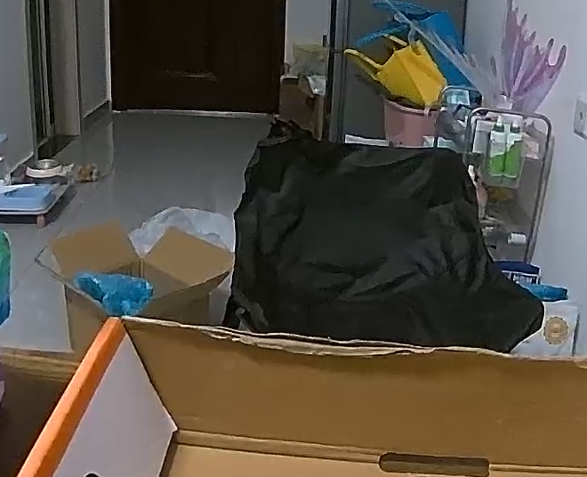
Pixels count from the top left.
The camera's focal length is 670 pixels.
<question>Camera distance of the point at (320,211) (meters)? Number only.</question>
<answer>1.33</answer>
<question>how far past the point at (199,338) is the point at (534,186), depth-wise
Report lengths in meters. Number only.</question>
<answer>1.52</answer>
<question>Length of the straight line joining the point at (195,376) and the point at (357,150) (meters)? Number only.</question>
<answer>1.10</answer>
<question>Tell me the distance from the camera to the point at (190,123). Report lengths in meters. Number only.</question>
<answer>4.17</answer>
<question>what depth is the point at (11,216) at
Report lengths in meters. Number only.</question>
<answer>2.49</answer>
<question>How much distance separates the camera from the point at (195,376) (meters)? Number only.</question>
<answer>0.31</answer>
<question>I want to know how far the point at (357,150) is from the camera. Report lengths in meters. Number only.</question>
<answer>1.36</answer>
